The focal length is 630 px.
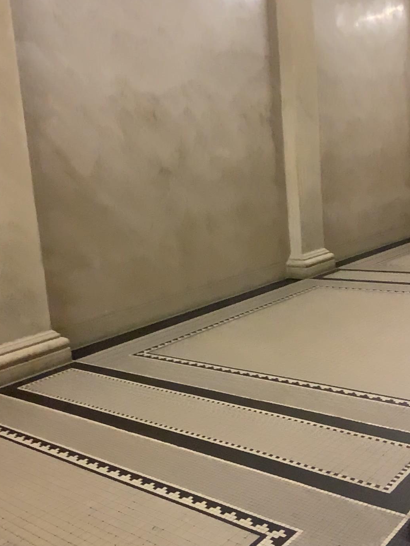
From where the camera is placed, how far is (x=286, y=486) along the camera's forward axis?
2.80 metres

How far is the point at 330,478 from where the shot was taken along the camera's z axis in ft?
9.28

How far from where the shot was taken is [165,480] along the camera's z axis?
2.94m

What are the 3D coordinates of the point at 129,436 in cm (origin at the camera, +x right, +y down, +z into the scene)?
(-41, 90, 349)

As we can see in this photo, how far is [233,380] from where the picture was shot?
4252mm

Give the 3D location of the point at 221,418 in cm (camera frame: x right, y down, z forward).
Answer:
(10, 84, 363)

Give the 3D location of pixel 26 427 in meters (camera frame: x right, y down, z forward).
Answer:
(-1.05, 0.91, 3.73)

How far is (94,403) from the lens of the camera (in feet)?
13.2

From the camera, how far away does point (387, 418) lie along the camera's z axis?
3.39 m

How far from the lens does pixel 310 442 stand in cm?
322

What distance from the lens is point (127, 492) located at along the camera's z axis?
2.86 metres

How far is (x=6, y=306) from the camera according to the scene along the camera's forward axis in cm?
465
